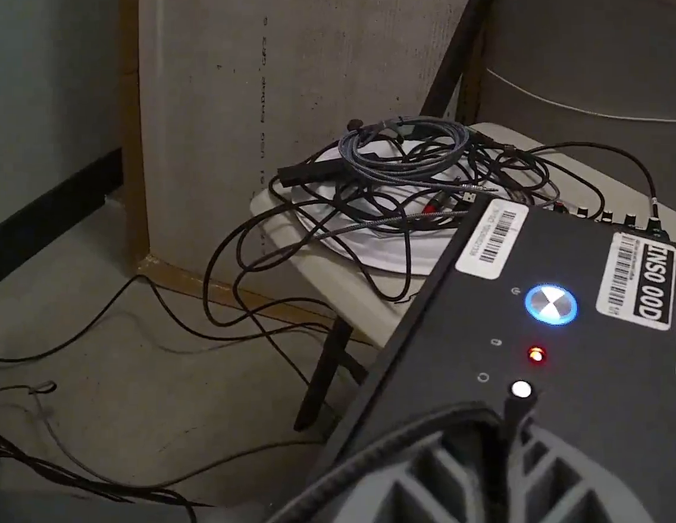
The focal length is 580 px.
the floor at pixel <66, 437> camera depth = 94.5 cm
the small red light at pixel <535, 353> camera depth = 16.7 cm
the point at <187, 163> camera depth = 115.9 cm
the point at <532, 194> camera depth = 62.4 cm
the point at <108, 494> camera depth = 85.2 cm
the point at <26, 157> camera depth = 124.7 cm
